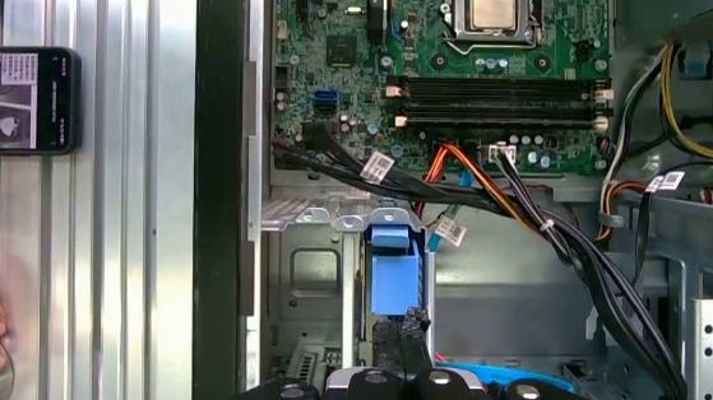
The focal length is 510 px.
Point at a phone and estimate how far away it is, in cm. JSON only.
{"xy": [19, 93], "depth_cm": 36.5}
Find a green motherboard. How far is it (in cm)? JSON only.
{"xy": [485, 55], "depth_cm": 36.5}
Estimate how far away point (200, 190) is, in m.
0.205
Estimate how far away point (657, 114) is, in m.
0.374
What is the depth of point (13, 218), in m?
0.377
